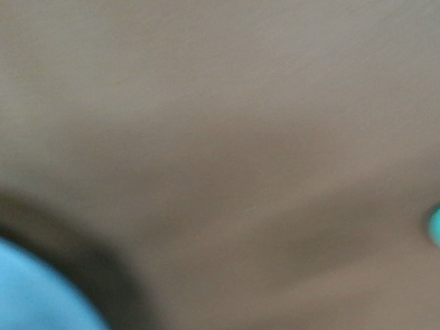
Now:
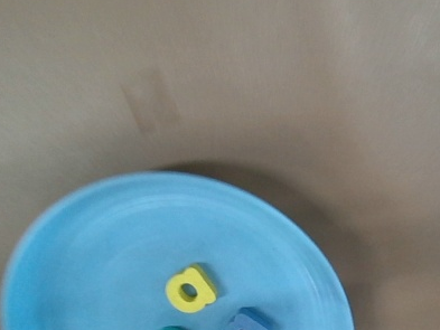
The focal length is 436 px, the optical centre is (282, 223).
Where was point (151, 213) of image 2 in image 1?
out of view
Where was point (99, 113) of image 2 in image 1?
out of view
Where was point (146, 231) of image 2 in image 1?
out of view
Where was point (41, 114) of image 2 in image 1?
out of view
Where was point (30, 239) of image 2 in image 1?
out of view
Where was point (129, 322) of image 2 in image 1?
out of view
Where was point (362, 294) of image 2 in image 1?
[138, 303]
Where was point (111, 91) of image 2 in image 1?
out of view
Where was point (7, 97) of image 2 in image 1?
out of view
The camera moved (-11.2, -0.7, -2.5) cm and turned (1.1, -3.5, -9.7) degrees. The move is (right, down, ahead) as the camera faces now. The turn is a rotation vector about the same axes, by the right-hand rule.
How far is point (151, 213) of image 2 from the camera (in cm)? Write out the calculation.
In image 1: out of view, so can't triangulate
Depth by eye ≈ 23.1 cm
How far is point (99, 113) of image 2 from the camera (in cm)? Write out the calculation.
In image 1: out of view, so can't triangulate
Depth by eye ≈ 22.6 cm
